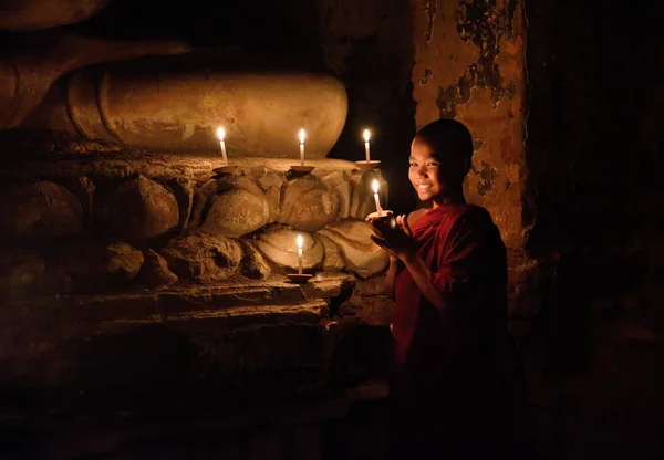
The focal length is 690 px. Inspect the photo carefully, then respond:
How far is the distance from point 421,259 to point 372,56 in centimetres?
237

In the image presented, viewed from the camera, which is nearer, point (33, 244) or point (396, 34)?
point (33, 244)

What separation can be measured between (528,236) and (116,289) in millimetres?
1746

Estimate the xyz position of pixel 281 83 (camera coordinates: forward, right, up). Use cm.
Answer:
(337, -25, 72)

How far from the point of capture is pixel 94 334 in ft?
8.06

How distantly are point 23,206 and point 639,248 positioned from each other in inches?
106

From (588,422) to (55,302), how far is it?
2.26m

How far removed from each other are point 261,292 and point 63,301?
0.73 meters

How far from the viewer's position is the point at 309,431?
265 centimetres

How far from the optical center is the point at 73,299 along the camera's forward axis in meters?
2.51

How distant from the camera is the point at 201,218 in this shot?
3066 mm

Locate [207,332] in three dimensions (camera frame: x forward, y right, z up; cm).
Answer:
(256, -46, -38)

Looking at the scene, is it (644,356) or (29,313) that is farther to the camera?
(644,356)

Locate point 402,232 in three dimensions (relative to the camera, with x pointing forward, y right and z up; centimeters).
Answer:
(209, 21, -1)

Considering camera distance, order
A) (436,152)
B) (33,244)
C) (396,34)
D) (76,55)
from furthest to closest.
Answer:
(396,34), (76,55), (33,244), (436,152)

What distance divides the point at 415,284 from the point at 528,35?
4.68 feet

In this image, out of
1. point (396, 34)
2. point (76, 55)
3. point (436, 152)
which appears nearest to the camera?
point (436, 152)

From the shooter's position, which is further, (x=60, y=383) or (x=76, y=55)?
(x=76, y=55)

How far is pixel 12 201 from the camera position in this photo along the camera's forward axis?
262 cm

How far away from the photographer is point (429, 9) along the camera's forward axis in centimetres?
342

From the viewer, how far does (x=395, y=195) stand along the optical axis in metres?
4.13

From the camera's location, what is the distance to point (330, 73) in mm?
3670

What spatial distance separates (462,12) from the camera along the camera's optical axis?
3.23m
